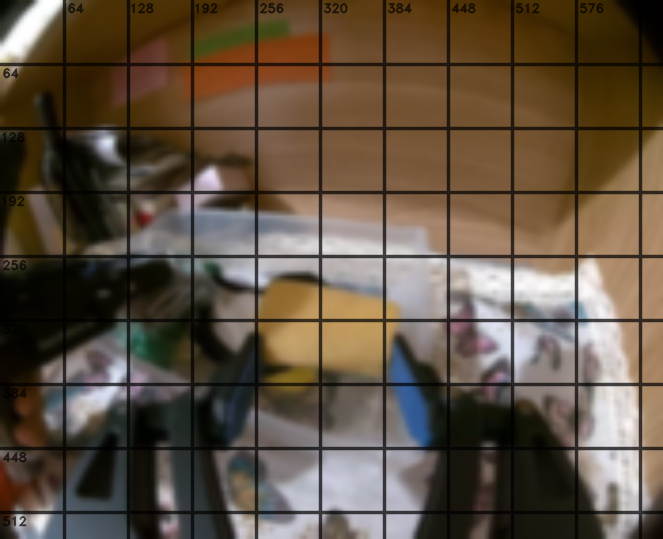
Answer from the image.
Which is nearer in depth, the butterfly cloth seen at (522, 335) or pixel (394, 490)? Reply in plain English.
pixel (394, 490)

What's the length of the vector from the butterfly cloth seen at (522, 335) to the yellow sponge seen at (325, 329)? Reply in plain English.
Straight line: 18.6 centimeters.

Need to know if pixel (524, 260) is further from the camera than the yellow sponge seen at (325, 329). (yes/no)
Yes

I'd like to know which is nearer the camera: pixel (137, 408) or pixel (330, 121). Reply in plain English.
It looks like pixel (137, 408) is nearer.

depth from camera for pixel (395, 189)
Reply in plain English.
Around 31.0 centimeters.

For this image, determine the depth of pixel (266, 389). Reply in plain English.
I'd say 17.2 centimeters.

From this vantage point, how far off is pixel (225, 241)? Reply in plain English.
That's 25.6 centimeters.

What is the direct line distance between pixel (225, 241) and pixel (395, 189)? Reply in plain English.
That's roughly 20.7 centimeters.

